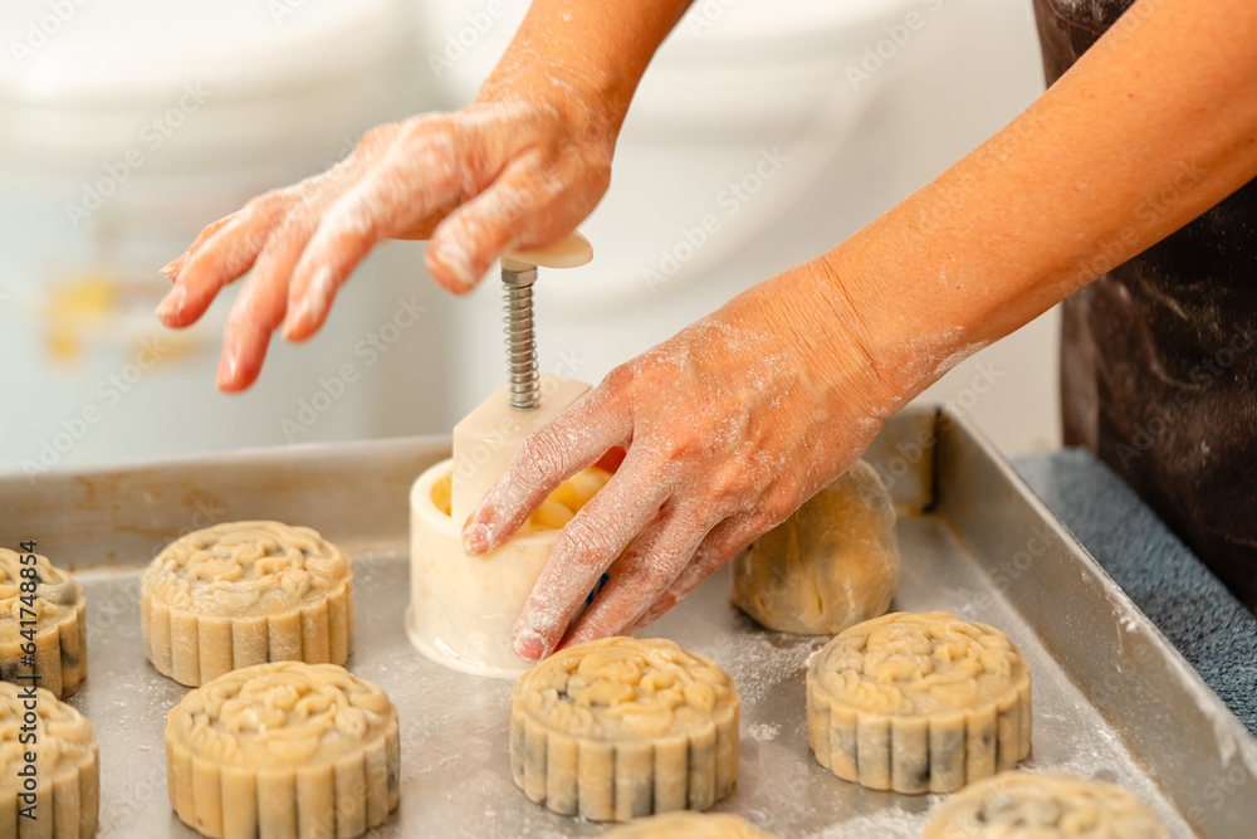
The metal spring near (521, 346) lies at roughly 25in from the camera.
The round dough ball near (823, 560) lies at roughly 26in from the camera.
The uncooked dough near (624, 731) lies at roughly 22in from the camera.
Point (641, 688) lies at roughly 23in from the camera.
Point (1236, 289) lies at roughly 26in from the camera.
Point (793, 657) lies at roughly 26in from the camera.
